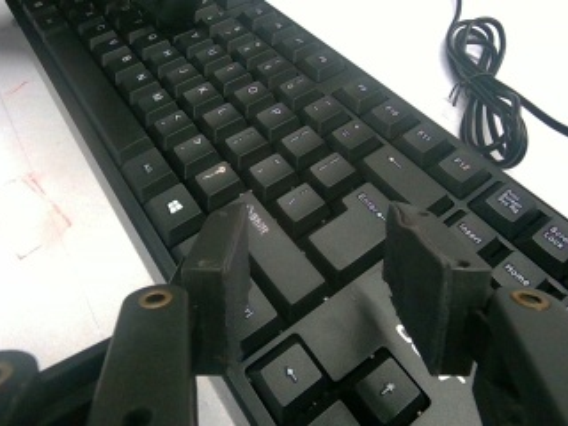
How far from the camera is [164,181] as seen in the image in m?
0.15

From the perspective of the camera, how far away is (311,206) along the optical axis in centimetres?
13.9

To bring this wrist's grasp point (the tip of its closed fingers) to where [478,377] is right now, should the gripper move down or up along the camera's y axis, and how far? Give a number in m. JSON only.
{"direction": "down", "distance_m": 0.024}

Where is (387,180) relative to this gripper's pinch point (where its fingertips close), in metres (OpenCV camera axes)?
(0.030, -0.019, 0.032)

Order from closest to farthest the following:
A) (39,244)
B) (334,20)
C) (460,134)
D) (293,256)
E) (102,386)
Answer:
(102,386), (293,256), (39,244), (460,134), (334,20)

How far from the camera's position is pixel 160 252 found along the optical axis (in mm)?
137

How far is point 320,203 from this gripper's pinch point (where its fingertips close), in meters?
0.03

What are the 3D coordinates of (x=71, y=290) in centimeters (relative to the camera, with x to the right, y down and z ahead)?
(-8.1, 2.9, 14.6)

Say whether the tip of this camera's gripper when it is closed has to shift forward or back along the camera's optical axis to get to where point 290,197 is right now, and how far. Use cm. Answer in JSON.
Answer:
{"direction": "forward", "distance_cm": 2.9}

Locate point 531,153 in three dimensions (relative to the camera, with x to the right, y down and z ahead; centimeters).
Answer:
(11.9, -2.9, 18.4)

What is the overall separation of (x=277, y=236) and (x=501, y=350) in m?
0.08

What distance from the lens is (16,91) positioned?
213 mm

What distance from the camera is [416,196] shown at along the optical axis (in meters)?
0.14

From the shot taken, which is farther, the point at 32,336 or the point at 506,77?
the point at 506,77

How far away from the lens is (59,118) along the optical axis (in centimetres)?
20.0

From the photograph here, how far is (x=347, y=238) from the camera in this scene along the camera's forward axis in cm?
13.2

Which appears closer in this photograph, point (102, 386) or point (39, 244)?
point (102, 386)

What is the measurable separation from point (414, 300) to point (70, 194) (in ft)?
0.51

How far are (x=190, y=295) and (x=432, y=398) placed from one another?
7.8 centimetres

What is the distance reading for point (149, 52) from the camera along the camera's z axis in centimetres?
19.9

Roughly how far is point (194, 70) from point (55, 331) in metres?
0.13

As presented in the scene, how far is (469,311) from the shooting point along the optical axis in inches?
2.83

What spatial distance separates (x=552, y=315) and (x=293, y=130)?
12.2 centimetres

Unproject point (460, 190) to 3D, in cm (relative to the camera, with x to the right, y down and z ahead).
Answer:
(6.5, -0.8, 14.3)

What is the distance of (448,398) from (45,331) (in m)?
0.14

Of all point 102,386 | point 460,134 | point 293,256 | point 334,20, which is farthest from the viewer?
point 334,20
